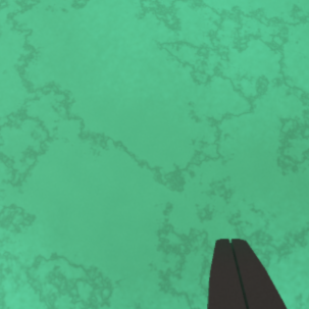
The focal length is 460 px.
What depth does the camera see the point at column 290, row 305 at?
Its depth is about 20.3 cm.

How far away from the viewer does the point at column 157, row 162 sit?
Estimated at 22.6 cm.

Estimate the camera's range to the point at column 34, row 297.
It's 19.4 cm away.

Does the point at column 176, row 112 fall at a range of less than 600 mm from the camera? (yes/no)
Yes

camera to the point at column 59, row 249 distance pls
It's 20.4 cm away.

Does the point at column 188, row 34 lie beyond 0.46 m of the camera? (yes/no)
No

